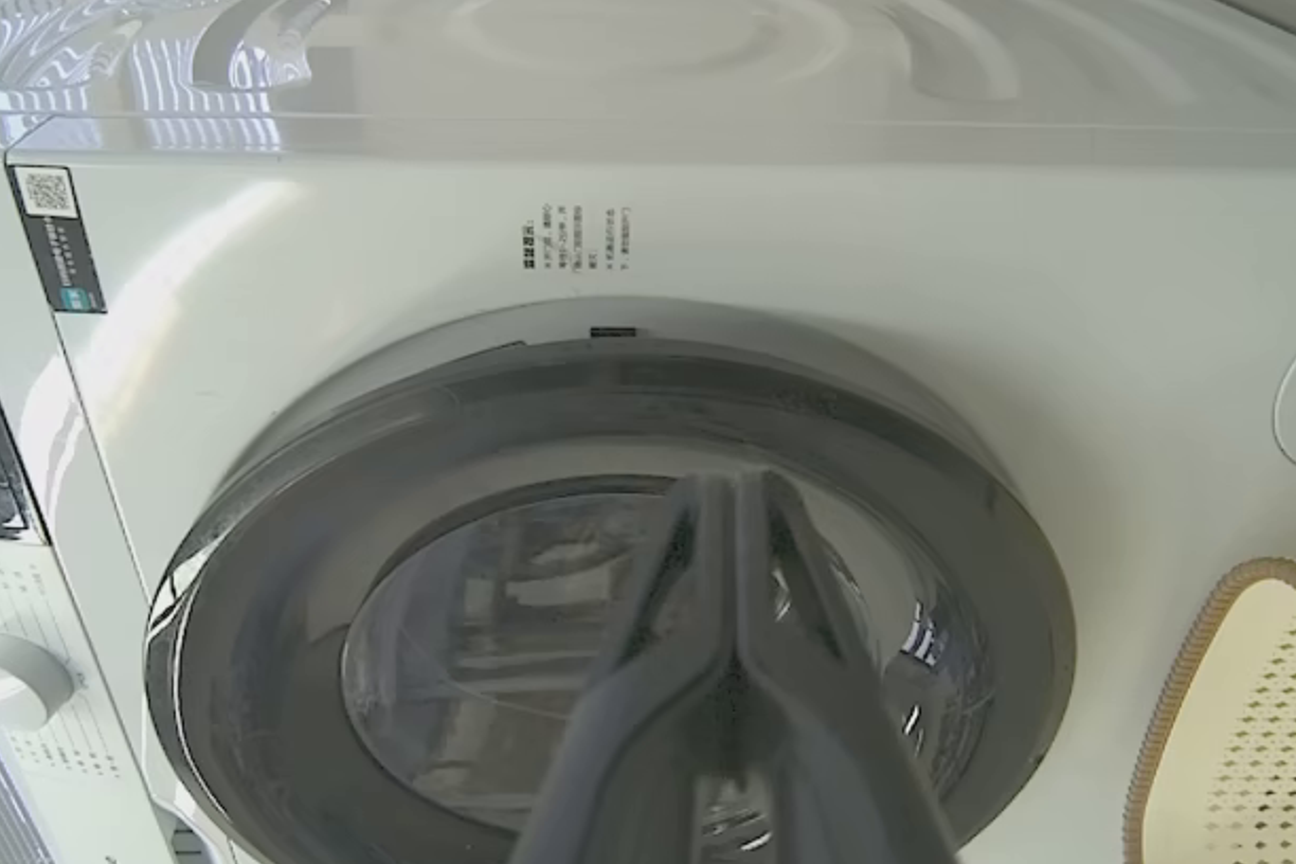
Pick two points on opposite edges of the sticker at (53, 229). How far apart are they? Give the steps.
Actual size ≈ 6.1 cm
Edge pixels: (37, 166), (76, 312)
Size in the image = √((76 - 37)² + (312 - 166)²) = 151 px
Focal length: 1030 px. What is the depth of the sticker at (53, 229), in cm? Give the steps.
Depth = focal length · actual size / size in the image = 1030 · 6.1 / 151 = 41.6 cm
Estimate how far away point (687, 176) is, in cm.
40.3
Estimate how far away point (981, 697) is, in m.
0.51
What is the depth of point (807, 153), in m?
0.41
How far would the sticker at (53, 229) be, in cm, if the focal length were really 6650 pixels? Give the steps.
Depth = focal length · actual size / size in the image = 6650 · 6.1 / 151 = 268.6 cm
